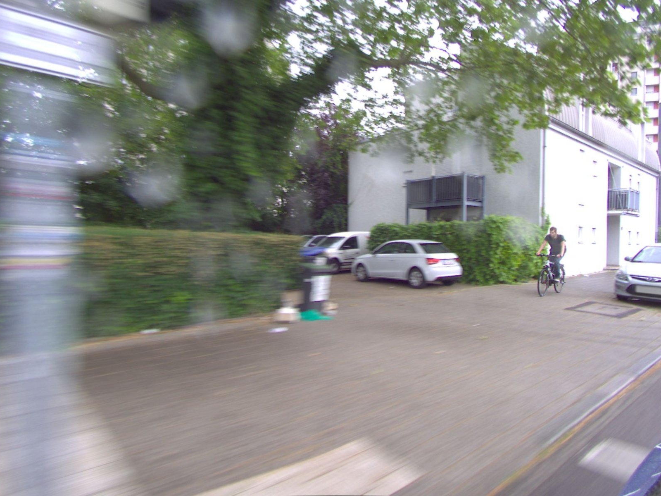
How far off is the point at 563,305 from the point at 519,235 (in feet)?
13.9

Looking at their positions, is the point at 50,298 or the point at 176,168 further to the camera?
the point at 176,168

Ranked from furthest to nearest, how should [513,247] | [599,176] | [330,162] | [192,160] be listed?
[330,162], [599,176], [513,247], [192,160]

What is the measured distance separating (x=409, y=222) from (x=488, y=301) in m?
8.50

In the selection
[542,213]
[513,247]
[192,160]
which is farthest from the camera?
[542,213]

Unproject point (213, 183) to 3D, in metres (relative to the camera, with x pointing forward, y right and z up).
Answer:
(7.73, -2.18, 1.16)

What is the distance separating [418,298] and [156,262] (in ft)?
19.6

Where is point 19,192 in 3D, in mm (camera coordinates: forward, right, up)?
(14610, -10905, 1870)

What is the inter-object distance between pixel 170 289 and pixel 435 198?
12.3 metres

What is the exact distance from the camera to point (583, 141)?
55.4ft

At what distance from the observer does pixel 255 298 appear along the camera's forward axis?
23.5 feet

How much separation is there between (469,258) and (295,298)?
7685 mm

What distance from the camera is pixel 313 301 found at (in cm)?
727

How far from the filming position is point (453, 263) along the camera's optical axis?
12.2 meters

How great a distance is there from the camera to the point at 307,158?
22.8m

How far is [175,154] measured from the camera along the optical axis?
7.80 m

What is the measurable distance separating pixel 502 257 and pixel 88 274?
11.2 metres

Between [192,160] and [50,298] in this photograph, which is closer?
[50,298]

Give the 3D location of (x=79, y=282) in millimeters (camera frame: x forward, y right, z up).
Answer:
(5335, -3206, -423)

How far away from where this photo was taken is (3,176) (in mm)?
15396

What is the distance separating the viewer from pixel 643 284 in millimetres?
9381

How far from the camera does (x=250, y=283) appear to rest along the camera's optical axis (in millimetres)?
7118

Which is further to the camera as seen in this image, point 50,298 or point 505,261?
point 505,261
